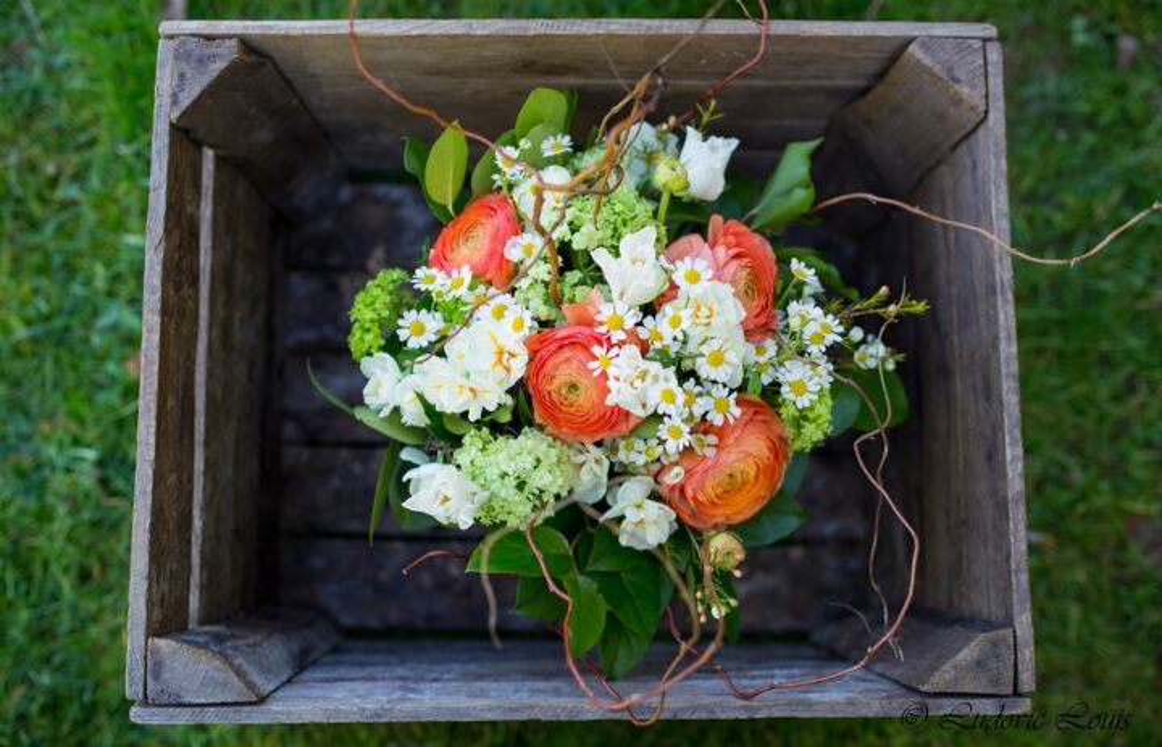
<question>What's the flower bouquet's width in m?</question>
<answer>0.321 m</answer>
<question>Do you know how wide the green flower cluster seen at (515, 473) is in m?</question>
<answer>0.066 m</answer>
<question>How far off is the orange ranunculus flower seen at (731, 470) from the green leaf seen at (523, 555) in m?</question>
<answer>0.135 m</answer>
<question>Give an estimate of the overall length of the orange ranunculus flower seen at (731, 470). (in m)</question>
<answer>0.076 m</answer>
